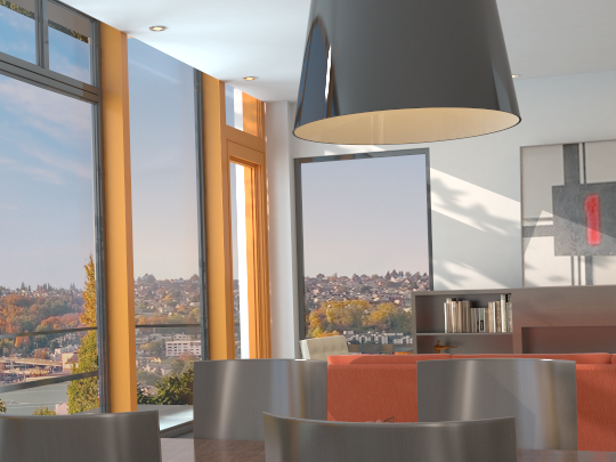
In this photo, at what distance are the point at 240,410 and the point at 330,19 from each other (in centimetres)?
153

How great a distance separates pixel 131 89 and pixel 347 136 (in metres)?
5.43

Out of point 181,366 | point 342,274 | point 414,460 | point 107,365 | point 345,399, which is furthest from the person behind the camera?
point 342,274

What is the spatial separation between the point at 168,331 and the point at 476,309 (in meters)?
2.89

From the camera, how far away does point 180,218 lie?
879 centimetres

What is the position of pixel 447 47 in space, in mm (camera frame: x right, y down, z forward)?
(315, -417, 2367)

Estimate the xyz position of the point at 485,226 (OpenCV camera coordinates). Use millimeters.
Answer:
(1702, -38, 9981)

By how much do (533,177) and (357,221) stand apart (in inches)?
70.5

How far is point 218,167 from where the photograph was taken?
30.4 feet

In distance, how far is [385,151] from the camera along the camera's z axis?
10.3 m

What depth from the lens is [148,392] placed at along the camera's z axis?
800cm

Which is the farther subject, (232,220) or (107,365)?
(232,220)

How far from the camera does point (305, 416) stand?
3371mm

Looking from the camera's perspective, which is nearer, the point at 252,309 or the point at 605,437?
the point at 605,437

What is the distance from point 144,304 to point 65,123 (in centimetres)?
173

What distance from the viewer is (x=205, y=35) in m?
7.70

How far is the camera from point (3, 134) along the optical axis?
20.4 ft

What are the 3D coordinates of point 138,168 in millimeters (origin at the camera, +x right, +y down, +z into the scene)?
(-1354, -502, 8035)

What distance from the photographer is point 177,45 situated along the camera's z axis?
794cm

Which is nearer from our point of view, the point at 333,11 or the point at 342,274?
the point at 333,11

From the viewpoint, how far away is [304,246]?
1057cm

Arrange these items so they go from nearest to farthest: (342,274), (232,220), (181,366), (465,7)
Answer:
(465,7), (181,366), (232,220), (342,274)

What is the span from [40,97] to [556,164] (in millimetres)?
5052
